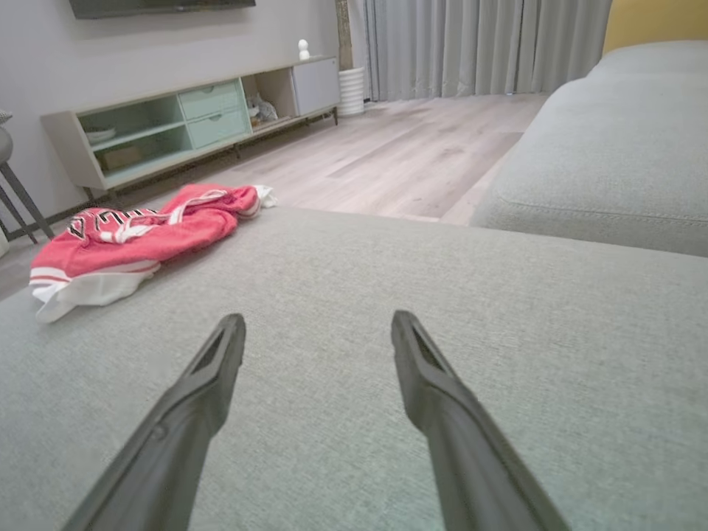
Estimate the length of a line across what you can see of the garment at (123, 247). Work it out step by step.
Actual span ~ 31.4 cm
Edge pixels: (30, 277), (274, 201)
Apparent span = sqrt((274 - 30)**2 + (277 - 201)**2) = 256 px
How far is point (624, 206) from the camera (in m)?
0.434
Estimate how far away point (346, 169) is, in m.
1.899
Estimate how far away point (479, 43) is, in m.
2.938
